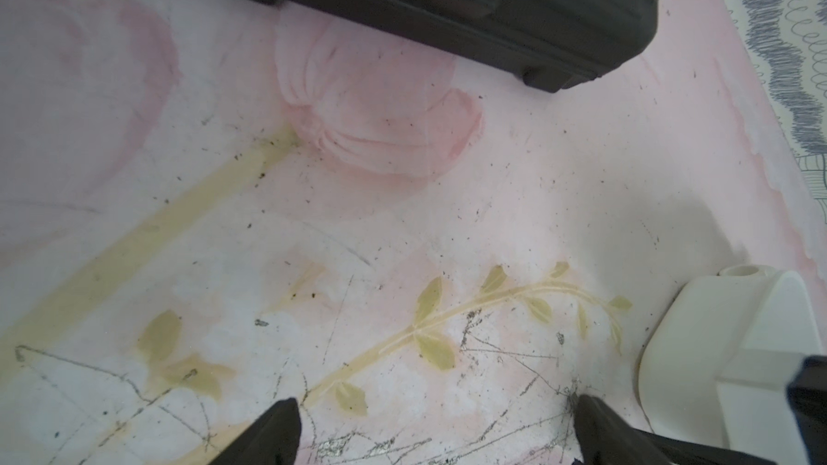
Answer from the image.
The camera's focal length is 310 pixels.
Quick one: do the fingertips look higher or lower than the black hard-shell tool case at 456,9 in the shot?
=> In the shot, the fingertips appear lower than the black hard-shell tool case at 456,9.
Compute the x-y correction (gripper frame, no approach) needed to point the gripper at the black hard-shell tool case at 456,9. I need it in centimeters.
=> You'd move 0.8cm right and 11.0cm up.
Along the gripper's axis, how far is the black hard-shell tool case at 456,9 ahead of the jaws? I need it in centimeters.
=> 9.2cm from the fingertips.
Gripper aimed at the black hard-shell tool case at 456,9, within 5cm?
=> No.
